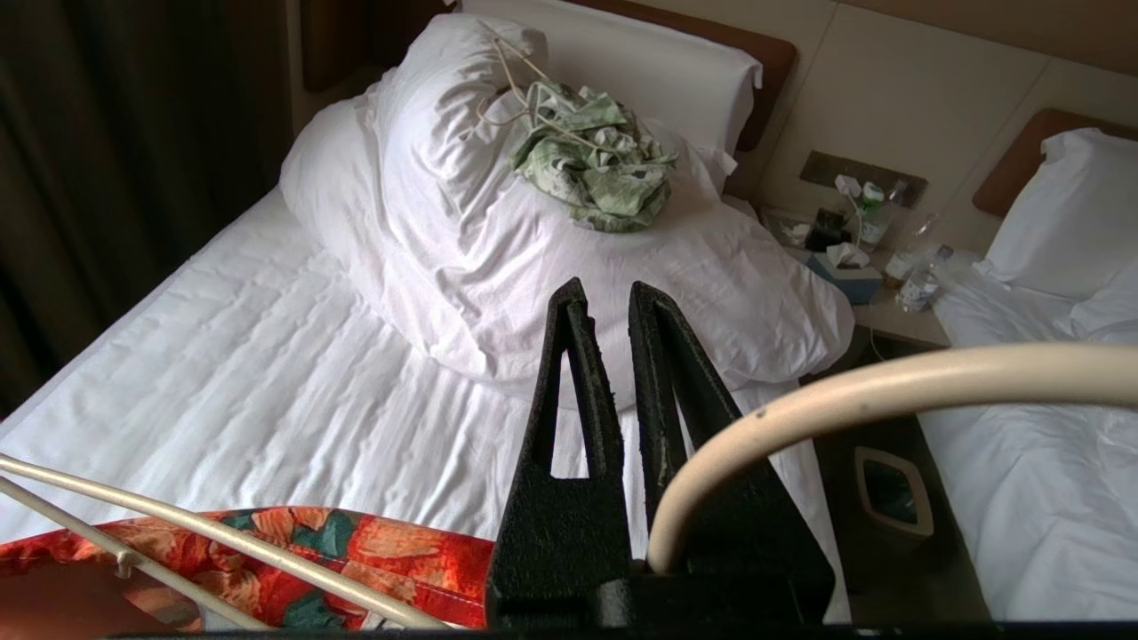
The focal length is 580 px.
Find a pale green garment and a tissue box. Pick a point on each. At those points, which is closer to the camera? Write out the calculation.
Pale green garment: pixel (610, 180), depth ≈ 87.0 cm
Tissue box: pixel (859, 281), depth ≈ 146.4 cm
Compare the depths: 87.0 < 146.4
Closer: pale green garment
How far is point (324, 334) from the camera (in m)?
0.974
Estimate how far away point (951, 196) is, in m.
1.630
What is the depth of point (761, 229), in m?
1.083
